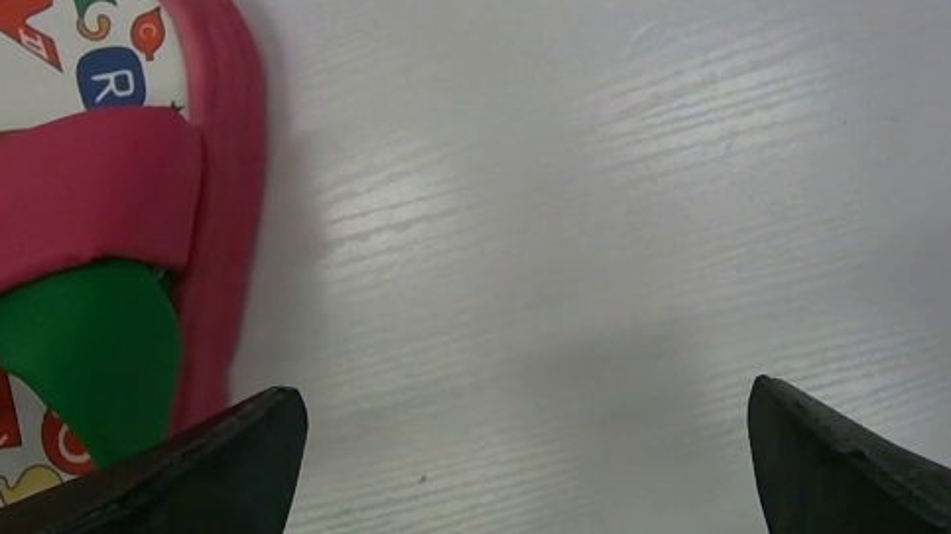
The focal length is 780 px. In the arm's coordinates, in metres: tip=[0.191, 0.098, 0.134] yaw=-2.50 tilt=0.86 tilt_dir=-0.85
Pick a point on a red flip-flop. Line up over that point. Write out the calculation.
Red flip-flop: pixel (89, 140)
Spot straight below the gripper: (568, 355)
Gap right in the picture: about -0.119 m
Gap up in the picture: about 0.061 m
Picture right, in the arm's axes = (cos(yaw), sin(yaw)) = (cos(-2.50), sin(-2.50)) = (-0.801, -0.598)
Picture up, in the arm's axes = (-sin(yaw), cos(yaw)) = (0.598, -0.801)
Move = gap right * picture right + gap up * picture up = -0.119 * (-0.801, -0.598) + 0.061 * (0.598, -0.801) = (0.132, 0.022) m
New position = tip + move = (0.191, 0.098) + (0.132, 0.022) = (0.323, 0.120) m
Length of the move = sqrt(0.132^2 + 0.022^2) = 0.134 m
Already lined up (within 0.02 m)? 0.134 >= 0.02, so no
